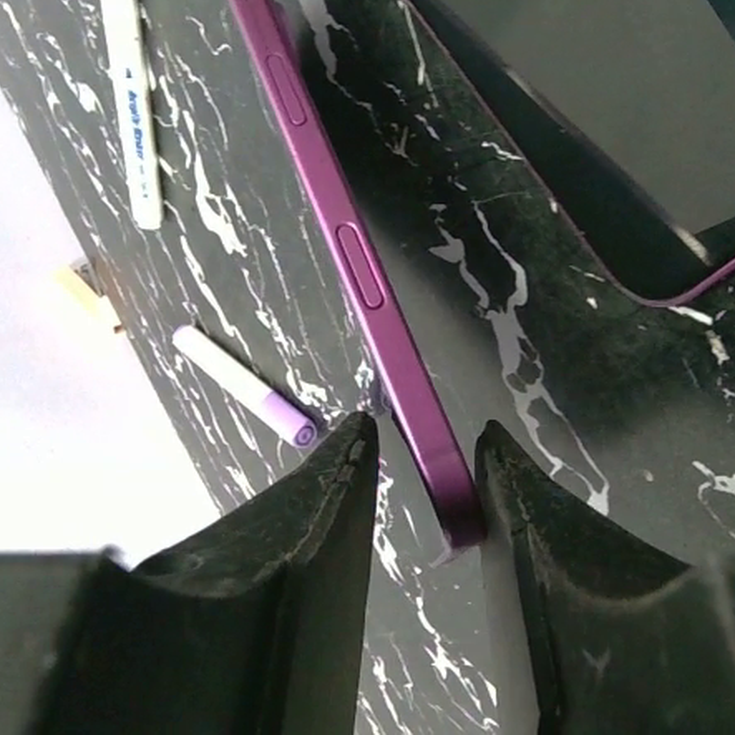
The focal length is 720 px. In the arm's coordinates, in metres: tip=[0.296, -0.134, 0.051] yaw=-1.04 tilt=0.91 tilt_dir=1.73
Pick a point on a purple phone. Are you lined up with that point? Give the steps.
Purple phone: pixel (326, 221)
Spot straight below the gripper: (535, 369)
Gap right in the image ~ -0.021 m
Gap up in the image ~ 0.040 m
Image right, in the arm's axes = (cos(yaw), sin(yaw)) = (cos(-1.04), sin(-1.04)) = (0.506, -0.862)
Image up, in the arm's axes = (-sin(yaw), cos(yaw)) = (0.862, 0.506)
Move = gap right * image right + gap up * image up = -0.021 * (0.506, -0.862) + 0.040 * (0.862, 0.506) = (0.024, 0.038) m
Goal = tip + move = (0.296, -0.134) + (0.024, 0.038) = (0.320, -0.096) m
Distance to move = sqrt(0.024**2 + 0.038**2) = 0.045 m
Lined up (within 0.02 m)? 0.045 >= 0.02, so no
